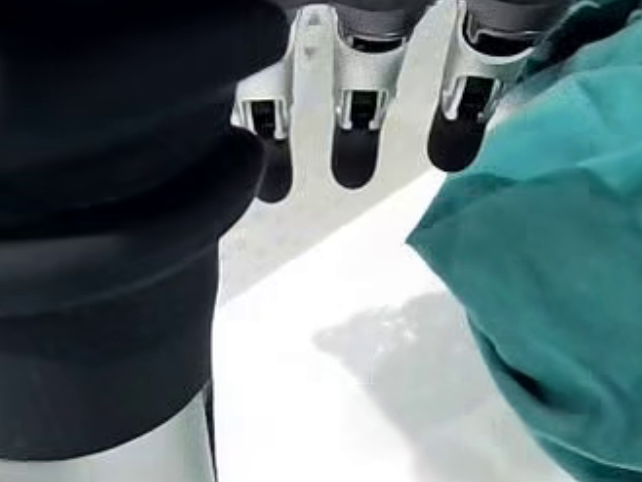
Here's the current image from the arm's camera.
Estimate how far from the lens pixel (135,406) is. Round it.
Roughly 3 in.

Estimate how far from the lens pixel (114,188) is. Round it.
Roughly 2 in.

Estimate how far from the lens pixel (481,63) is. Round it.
Roughly 5 in.

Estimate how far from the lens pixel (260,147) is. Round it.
Roughly 3 in.

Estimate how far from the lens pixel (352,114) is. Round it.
Roughly 6 in.

